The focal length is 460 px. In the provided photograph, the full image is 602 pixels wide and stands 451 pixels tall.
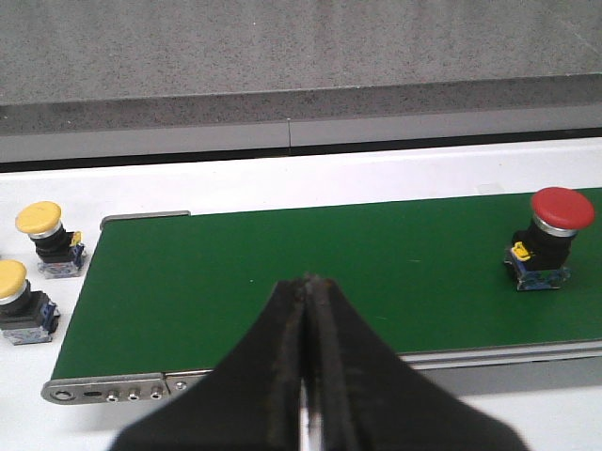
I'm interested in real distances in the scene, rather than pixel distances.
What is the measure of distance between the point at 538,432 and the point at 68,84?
573 mm

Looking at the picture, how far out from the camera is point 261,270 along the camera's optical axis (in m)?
0.369

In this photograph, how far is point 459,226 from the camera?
0.397 meters

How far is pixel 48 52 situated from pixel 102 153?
15.7cm

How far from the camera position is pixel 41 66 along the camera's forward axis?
22.45 inches

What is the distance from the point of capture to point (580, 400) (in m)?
0.354

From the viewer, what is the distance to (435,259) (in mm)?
371

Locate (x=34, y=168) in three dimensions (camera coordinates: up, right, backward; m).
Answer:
(0.045, -0.334, -0.580)

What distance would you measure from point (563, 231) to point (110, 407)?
1.177ft

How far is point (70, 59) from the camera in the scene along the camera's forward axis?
58.1cm

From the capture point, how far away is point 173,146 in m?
0.574

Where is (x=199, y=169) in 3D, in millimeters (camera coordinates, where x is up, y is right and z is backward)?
(43, -126, -569)

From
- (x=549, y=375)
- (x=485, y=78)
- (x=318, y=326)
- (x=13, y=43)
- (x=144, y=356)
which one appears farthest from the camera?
(x=13, y=43)

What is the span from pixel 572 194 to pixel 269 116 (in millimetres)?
325

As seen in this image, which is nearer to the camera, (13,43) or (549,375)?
(549,375)

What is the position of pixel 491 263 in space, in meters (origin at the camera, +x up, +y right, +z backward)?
(-0.047, 0.150, -0.367)

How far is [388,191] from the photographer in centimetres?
53.1

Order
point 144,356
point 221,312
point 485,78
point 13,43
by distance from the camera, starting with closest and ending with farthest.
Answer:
1. point 144,356
2. point 221,312
3. point 485,78
4. point 13,43

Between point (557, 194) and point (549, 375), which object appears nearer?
point (557, 194)

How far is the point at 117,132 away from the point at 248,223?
0.811ft

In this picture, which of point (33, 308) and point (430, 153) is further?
point (430, 153)

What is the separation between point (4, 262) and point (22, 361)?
0.286 ft

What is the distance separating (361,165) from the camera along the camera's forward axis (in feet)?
1.861
